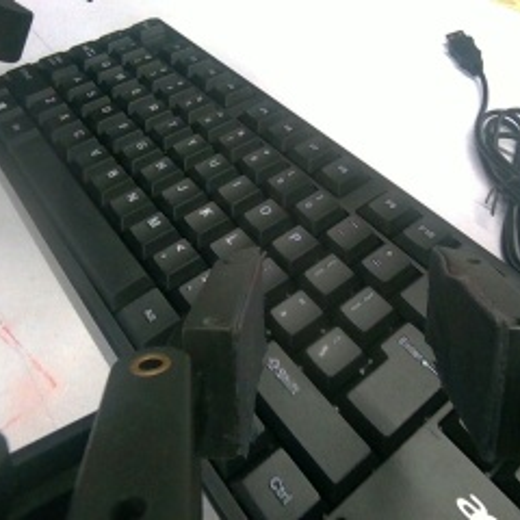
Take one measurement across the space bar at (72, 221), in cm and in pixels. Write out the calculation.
Real size ≈ 1.7 cm
Opposite edges: (59, 231), (94, 206)
Apparent size = √((94 − 59)² + (231 − 206)²) = 43 px
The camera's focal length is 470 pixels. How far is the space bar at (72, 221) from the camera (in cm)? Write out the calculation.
Depth = focal length × real size ÷ apparent size = 470 × 1.7 ÷ 43 = 18.6 cm
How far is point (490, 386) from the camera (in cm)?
7.4
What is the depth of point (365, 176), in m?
0.20
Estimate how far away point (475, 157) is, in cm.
24.3
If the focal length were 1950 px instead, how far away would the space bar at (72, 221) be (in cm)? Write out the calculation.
Depth = focal length × real size ÷ apparent size = 1950 × 1.7 ÷ 43 = 77.1 cm
